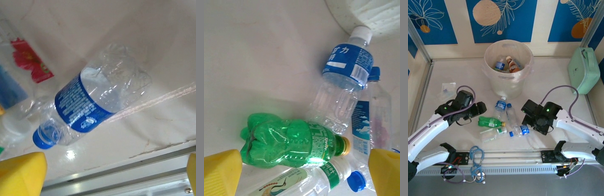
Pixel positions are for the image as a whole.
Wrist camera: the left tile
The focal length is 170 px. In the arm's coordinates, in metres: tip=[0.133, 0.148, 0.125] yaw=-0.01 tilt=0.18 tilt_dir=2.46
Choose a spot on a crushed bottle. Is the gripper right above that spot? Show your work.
Crushed bottle: at (94, 106)
Where the gripper would land: (130, 96)
Gap right in the image: about -0.029 m
Gap up in the image: about 0.009 m (as if seen from straight overhead; perspective puts the point's pixel below the landing spot)
Image right, in the arm's axes = (cos(yaw), sin(yaw)) = (cos(-0.01), sin(-0.01)) = (1.000, -0.010)
Image up, in the arm's axes = (-sin(yaw), cos(yaw)) = (0.010, 1.000)
Move = gap right * image right + gap up * image up = -0.029 * (1.000, -0.010) + 0.009 * (0.010, 1.000) = (-0.029, 0.009) m
Target = tip + move = (0.133, 0.148) + (-0.029, 0.009) = (0.104, 0.157) m
Distance to move = sqrt((-0.029)^2 + 0.009^2) = 0.030 m
Lined up (within 0.02 m)? 0.030 >= 0.02, so no
